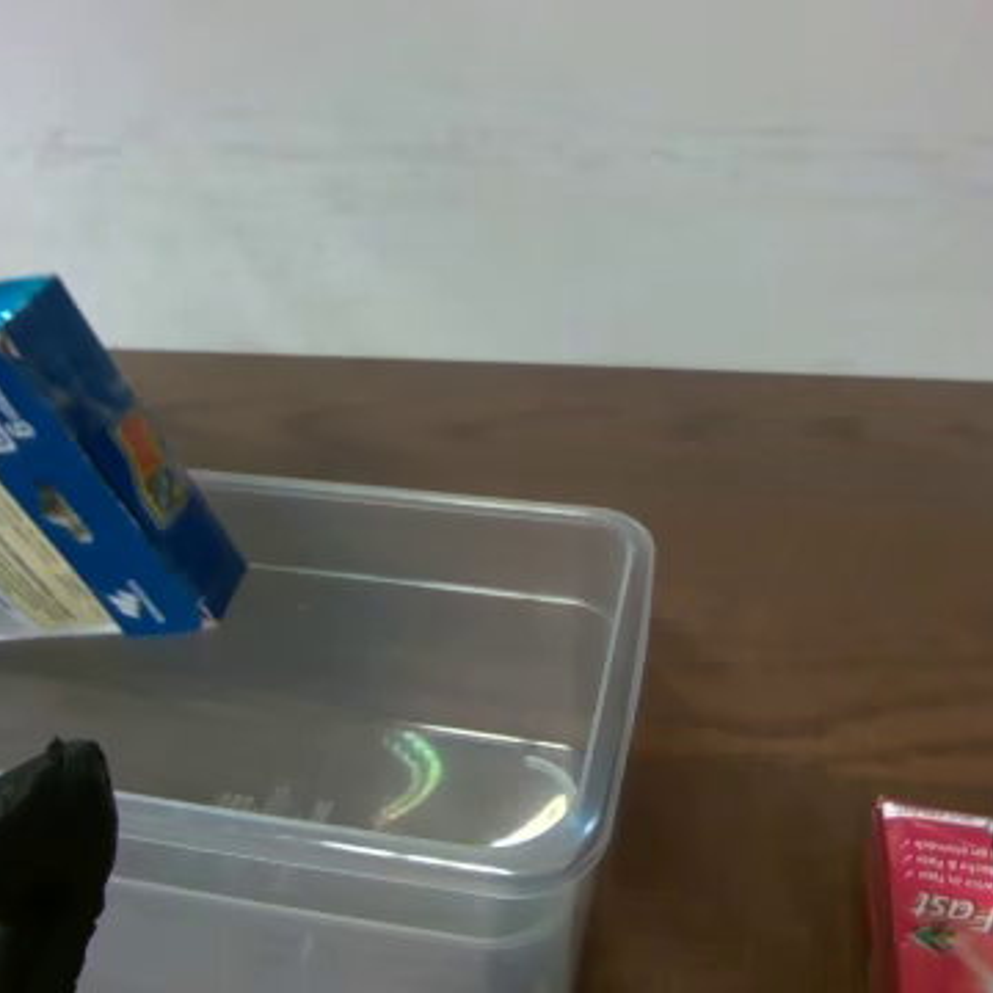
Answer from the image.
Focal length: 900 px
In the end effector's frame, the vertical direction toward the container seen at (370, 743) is down.
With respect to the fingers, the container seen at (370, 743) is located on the left.
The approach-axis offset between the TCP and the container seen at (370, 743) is 185 millimeters.
